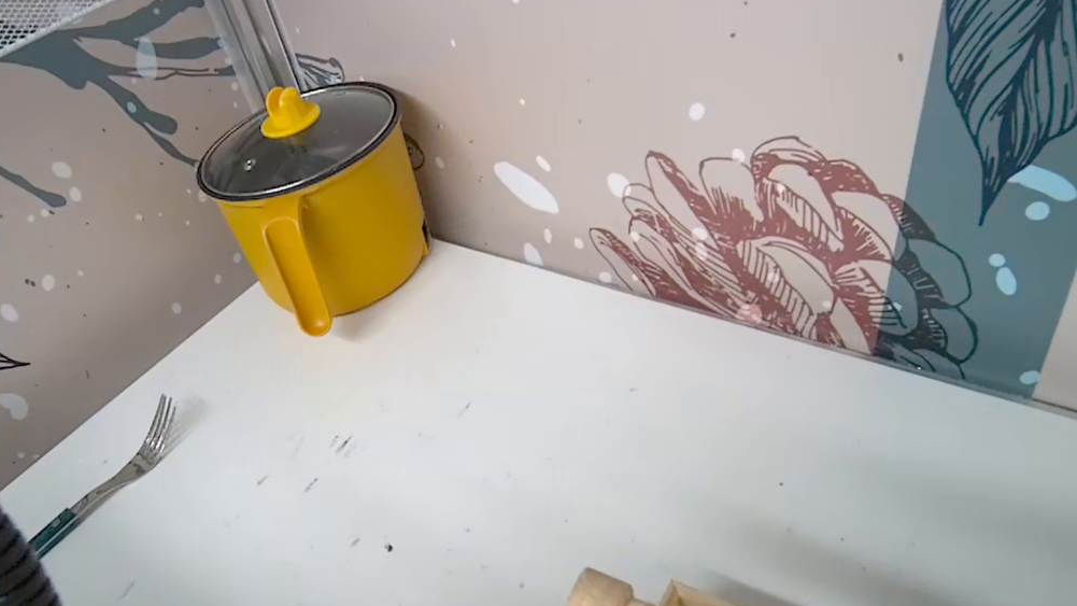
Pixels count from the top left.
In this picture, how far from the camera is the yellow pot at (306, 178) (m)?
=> 0.530 meters
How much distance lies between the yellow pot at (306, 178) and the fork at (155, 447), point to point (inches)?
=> 8.8 inches
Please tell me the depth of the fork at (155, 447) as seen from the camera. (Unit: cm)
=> 55.7 centimeters
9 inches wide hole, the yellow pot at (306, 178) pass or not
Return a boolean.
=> true
